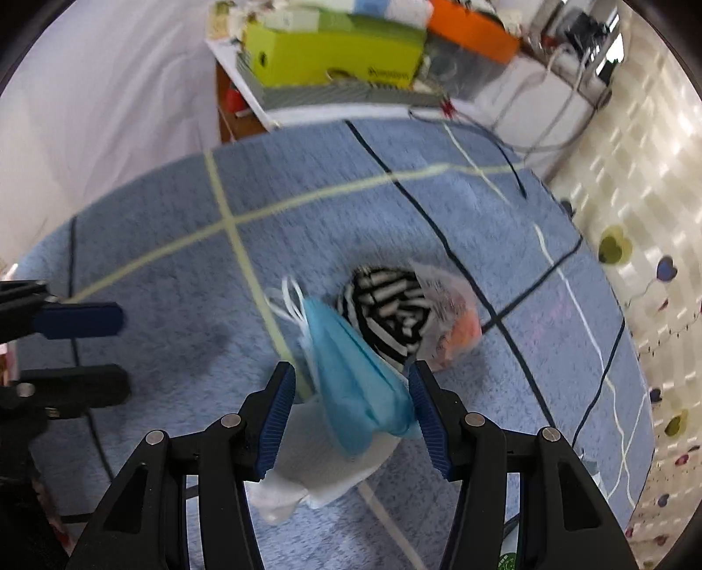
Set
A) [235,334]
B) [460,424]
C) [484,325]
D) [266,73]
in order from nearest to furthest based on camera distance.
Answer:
1. [460,424]
2. [235,334]
3. [484,325]
4. [266,73]

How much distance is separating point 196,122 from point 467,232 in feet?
3.331

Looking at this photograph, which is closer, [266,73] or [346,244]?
[346,244]

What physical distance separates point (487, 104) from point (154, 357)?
72.0 cm

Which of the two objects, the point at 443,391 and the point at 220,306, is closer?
the point at 443,391

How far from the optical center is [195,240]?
6.88 inches

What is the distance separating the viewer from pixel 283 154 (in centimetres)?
22.7

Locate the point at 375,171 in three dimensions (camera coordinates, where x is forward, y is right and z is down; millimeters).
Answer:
(241, 24, -123)

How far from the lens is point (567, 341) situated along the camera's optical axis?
219 millimetres

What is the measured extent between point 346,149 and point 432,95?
0.835ft

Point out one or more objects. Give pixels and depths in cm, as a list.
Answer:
- white cloth [316,478]: 10.7 cm
- mask [355,376]: 11.5 cm

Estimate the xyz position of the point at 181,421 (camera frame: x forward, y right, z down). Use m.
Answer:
(0.127, -0.102, 0.075)

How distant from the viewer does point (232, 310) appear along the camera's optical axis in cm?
16.2

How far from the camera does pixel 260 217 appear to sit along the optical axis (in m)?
0.194

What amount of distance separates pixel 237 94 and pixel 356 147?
2.256 feet

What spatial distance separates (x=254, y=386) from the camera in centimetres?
14.7

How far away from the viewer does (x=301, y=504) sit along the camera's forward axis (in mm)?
123

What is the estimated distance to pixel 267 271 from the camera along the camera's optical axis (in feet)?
0.585
